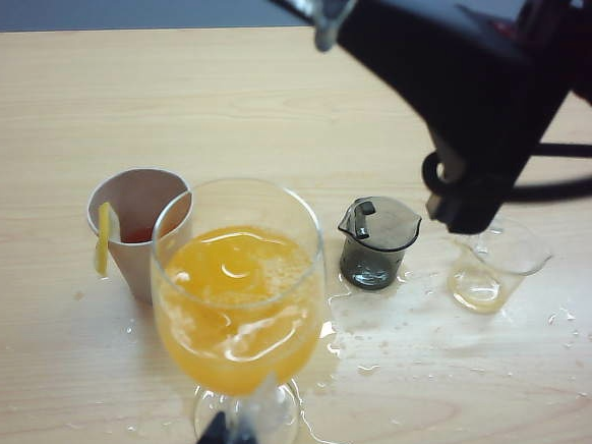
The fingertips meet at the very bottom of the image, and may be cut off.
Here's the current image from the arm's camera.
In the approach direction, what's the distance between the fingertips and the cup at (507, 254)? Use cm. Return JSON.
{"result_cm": 30.6}
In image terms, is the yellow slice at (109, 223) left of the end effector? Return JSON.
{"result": true}
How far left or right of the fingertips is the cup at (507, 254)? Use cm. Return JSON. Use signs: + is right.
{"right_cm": 21.9}
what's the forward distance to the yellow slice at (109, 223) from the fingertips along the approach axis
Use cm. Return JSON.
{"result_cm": 20.5}
